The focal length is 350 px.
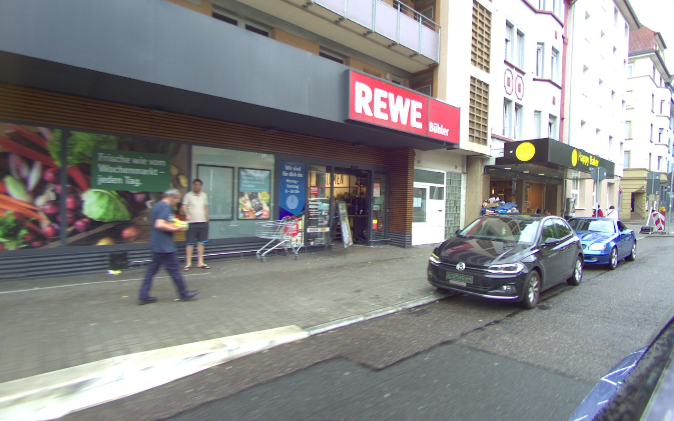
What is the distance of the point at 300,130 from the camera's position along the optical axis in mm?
9213

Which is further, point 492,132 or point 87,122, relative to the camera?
point 492,132

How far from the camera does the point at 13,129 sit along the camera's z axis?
5.85 meters

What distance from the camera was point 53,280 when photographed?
599 centimetres

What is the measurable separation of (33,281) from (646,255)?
16.2m

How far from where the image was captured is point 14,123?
5827mm

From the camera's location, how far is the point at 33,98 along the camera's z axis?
19.6 feet

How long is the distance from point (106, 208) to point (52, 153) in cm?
126

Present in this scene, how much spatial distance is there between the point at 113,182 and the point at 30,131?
145cm

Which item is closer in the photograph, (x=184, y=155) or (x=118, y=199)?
(x=118, y=199)

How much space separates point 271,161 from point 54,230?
15.2ft

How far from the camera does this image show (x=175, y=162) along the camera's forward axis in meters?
7.49

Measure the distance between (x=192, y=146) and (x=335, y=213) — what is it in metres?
3.78

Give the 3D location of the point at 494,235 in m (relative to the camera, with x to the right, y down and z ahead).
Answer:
(3.02, 0.53, 6.48)

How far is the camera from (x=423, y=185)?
1212cm

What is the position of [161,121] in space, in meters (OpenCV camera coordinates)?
(-3.56, -1.70, 7.25)

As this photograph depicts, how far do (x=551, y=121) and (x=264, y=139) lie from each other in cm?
1646

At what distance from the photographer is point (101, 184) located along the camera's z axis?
664cm

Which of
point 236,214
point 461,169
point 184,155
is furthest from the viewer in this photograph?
point 461,169

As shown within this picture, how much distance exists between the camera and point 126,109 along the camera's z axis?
22.5 ft

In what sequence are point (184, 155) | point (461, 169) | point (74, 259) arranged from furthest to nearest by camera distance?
point (461, 169) > point (184, 155) > point (74, 259)

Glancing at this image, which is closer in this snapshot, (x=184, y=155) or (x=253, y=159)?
(x=184, y=155)

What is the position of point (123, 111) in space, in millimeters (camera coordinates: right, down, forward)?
(-4082, -1794, 6805)
